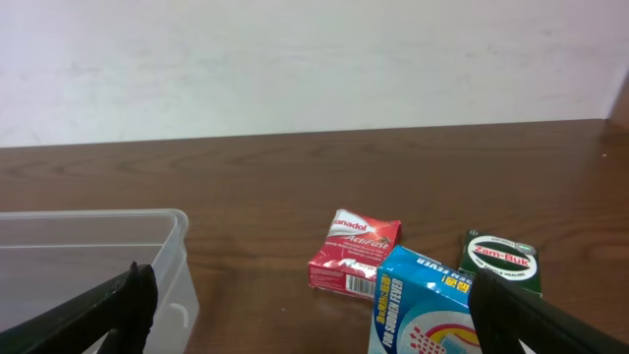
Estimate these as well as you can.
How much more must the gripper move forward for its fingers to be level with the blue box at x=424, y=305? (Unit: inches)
Approx. 2.3 in.

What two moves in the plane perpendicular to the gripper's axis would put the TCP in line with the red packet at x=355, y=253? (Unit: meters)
0.038 m to the right, then 0.110 m down.

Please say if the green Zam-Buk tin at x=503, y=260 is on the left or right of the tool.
Right.

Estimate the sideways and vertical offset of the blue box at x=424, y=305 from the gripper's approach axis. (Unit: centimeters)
6.2 cm to the right, then 6.8 cm down.

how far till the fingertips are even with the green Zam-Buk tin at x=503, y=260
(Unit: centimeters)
Approx. 15.5 cm.

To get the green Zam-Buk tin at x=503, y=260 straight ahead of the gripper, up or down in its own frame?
Down.

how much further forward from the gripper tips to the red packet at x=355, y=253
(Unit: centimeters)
Approx. 15.9 cm.

